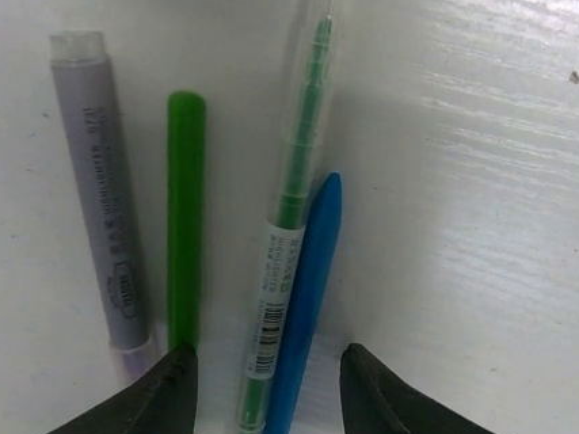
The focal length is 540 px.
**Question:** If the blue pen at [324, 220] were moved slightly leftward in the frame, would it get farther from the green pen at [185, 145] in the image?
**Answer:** no

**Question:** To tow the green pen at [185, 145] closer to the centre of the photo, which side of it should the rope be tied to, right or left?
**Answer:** right

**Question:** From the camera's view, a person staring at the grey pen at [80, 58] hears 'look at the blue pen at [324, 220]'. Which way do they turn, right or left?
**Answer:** right

